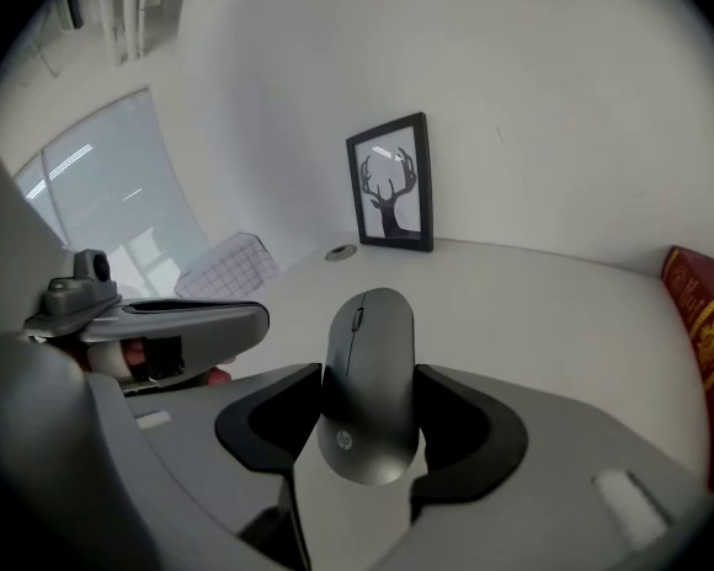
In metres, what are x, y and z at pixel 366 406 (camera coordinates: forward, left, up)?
(0.076, -0.004, -0.054)

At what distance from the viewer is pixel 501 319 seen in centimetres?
15.1

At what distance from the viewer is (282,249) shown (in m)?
0.904

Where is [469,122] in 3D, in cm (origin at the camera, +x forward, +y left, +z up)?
(16.1, -14.1, 20.7)

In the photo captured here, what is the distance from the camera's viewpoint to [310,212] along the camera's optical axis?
1.745 feet

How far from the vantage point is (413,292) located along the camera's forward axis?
223 millimetres

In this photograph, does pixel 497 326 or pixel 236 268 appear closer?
pixel 497 326

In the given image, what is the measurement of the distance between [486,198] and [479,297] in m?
0.144

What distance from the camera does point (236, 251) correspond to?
3.462 ft

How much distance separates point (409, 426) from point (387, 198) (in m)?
0.306

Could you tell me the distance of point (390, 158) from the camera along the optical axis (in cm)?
25.2

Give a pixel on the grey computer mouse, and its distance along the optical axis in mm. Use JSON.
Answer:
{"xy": [371, 334], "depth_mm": 93}

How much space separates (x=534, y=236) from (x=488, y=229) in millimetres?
69

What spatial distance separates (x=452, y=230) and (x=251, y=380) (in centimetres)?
31.5

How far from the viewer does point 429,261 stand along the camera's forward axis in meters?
0.261

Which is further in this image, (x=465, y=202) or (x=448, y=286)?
(x=465, y=202)

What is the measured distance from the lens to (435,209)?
0.273m

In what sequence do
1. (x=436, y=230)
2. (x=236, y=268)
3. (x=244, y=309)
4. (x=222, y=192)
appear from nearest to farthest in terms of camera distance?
(x=244, y=309)
(x=436, y=230)
(x=236, y=268)
(x=222, y=192)
